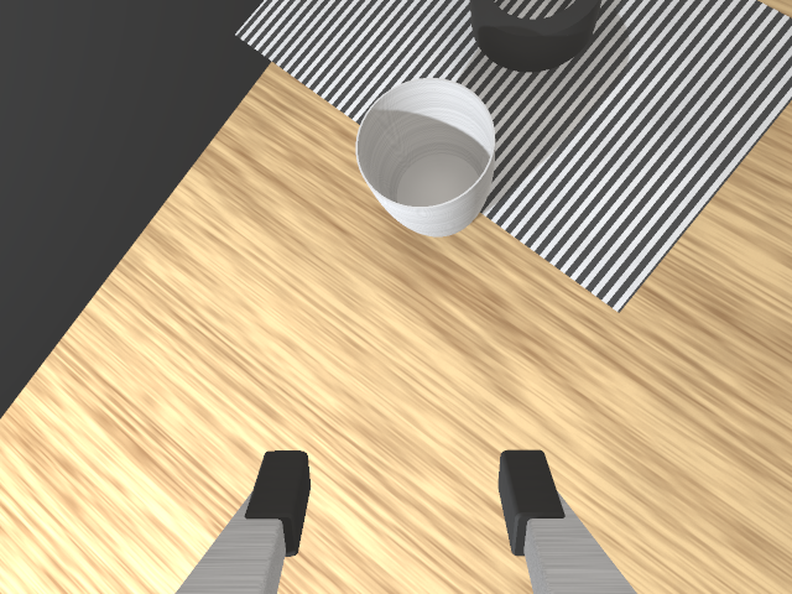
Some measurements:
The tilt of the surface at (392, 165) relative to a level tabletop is 80 degrees.
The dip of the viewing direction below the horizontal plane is 75 degrees.
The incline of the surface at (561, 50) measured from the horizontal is 90 degrees.
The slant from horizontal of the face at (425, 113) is 86 degrees.
